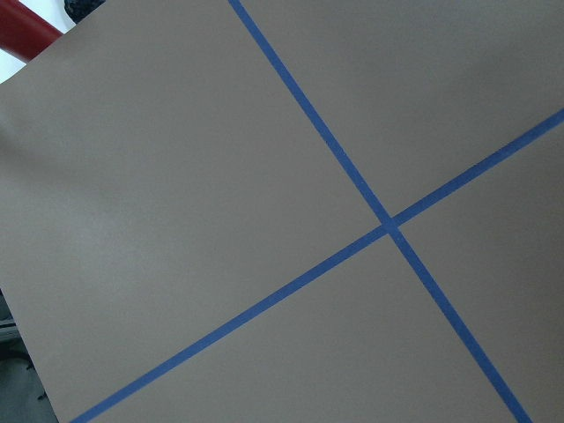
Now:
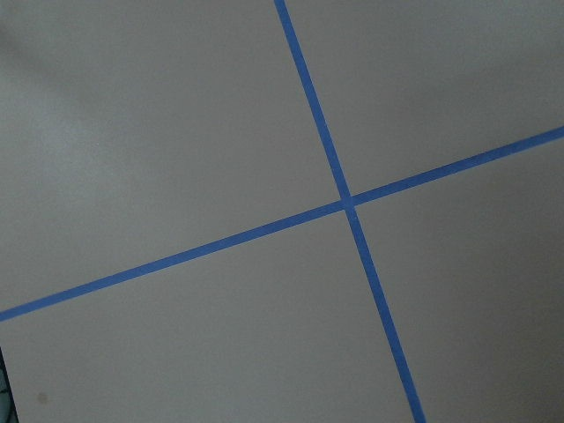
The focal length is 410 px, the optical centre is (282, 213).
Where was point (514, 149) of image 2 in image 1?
[547, 126]
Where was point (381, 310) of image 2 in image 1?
[457, 329]
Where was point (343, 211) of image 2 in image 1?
[387, 235]
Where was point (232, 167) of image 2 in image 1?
[263, 220]
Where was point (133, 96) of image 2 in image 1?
[151, 176]
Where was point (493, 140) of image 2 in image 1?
[523, 123]
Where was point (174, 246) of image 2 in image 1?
[225, 313]
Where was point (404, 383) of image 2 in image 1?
[507, 404]
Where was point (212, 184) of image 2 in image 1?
[248, 241]
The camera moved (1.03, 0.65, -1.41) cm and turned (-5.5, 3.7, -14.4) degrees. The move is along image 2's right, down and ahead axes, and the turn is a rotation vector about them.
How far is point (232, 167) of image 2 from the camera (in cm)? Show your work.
Same point in image 1: (263, 220)
Lens distortion: small
With the camera's turn undone = (263, 220) rotated by (5.5, -3.7, 14.4) degrees = (240, 173)
Disparity in x = 240 - 232 = 8 px, too small to triangulate
Estimated depth ≈ 41.9 cm
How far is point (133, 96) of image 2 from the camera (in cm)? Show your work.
Same point in image 1: (151, 176)
Lens distortion: small
With the camera's turn undone = (151, 176) rotated by (5.5, -3.7, 14.4) degrees = (138, 99)
Disparity in x = 138 - 133 = 5 px, too small to triangulate
Estimated depth ≈ 43.7 cm
